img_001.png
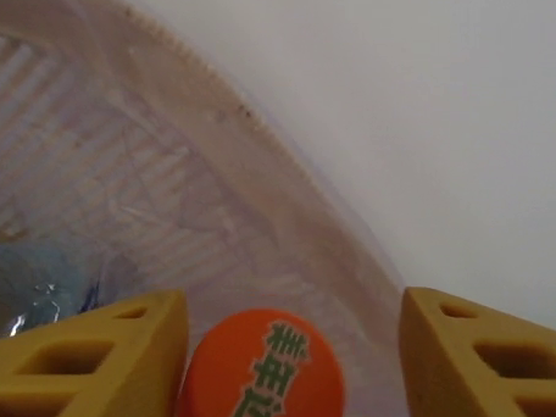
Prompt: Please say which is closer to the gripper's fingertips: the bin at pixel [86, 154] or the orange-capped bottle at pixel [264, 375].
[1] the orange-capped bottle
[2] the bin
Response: 1

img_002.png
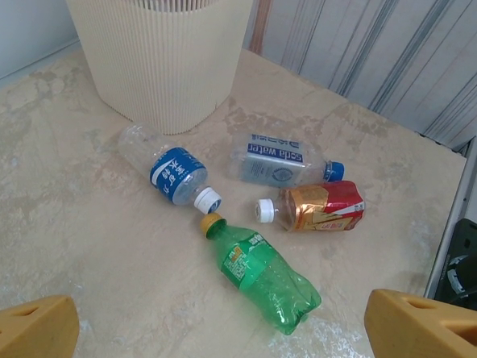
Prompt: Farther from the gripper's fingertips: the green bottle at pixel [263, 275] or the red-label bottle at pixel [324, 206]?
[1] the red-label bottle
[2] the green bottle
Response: 1

